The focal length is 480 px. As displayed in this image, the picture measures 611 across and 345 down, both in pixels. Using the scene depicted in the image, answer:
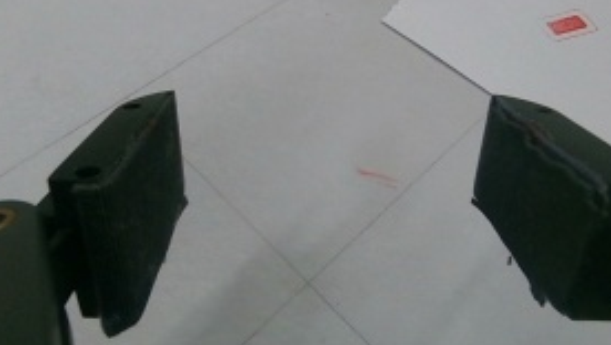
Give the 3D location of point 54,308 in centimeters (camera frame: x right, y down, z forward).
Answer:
(-3.2, 1.7, 6.0)

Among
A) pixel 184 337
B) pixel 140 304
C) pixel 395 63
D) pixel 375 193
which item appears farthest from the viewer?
pixel 395 63

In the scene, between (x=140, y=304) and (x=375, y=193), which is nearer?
(x=140, y=304)

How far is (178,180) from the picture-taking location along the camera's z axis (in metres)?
0.113

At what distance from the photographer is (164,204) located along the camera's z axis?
4.07 inches

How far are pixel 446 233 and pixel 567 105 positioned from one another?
0.236ft

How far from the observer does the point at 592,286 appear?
7.9cm

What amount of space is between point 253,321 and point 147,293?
0.147 ft

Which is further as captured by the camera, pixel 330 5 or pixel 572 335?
pixel 330 5

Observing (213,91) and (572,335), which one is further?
(213,91)

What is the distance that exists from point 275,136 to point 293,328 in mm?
64

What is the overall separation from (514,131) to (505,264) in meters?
0.060

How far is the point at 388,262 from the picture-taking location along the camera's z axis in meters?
0.140

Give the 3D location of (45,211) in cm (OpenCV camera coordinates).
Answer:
(-4.3, 0.6, 7.9)

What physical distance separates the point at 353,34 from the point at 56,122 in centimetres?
11.3

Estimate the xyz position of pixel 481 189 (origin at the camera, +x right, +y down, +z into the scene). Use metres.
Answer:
(0.040, 0.004, 0.110)

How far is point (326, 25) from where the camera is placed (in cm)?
19.0

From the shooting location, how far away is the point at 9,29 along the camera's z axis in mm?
184

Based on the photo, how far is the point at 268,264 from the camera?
13.8 cm

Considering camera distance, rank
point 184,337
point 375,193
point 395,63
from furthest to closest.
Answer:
point 395,63
point 375,193
point 184,337

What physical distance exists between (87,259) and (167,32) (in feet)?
0.421

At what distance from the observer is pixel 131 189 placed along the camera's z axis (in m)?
0.084

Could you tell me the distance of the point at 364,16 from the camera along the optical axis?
0.636 ft
